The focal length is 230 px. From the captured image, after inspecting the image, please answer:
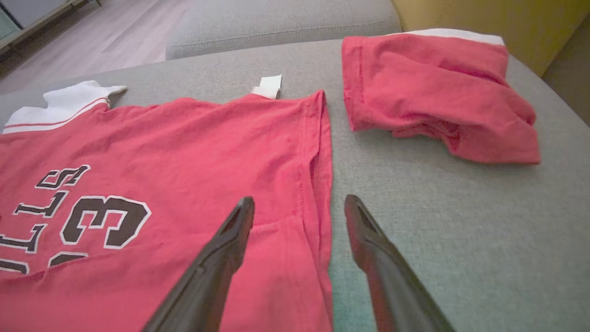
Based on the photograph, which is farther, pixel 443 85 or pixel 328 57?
pixel 328 57

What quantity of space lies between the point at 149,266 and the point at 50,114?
31.4cm

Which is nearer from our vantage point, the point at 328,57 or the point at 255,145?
the point at 255,145

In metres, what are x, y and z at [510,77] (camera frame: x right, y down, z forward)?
(0.266, -0.133, 0.268)

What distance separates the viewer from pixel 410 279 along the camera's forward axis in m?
0.064

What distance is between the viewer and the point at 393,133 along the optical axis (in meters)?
0.194

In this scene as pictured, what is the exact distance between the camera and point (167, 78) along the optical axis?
31.0 cm

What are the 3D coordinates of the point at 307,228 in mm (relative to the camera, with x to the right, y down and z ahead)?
(8, 31, 160)

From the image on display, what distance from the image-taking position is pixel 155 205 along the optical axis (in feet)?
0.610

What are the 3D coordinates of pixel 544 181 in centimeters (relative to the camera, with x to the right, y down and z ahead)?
(20.0, -0.2, 17.3)

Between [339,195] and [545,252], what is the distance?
0.472 feet

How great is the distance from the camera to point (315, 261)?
5.74 inches

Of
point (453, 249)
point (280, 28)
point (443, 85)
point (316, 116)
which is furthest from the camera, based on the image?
point (280, 28)

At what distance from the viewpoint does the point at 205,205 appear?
0.587 feet

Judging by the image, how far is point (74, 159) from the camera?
22.0 cm

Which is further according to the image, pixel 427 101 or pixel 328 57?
pixel 328 57

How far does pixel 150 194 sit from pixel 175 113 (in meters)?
0.091

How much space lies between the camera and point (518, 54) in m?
0.428

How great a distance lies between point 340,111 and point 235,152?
11.3 centimetres

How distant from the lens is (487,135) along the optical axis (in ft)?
0.518

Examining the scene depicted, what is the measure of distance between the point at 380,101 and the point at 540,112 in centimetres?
19.2

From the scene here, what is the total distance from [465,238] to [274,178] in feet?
0.476

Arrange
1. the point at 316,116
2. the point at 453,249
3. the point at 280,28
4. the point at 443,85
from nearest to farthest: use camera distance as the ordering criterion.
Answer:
1. the point at 453,249
2. the point at 443,85
3. the point at 316,116
4. the point at 280,28
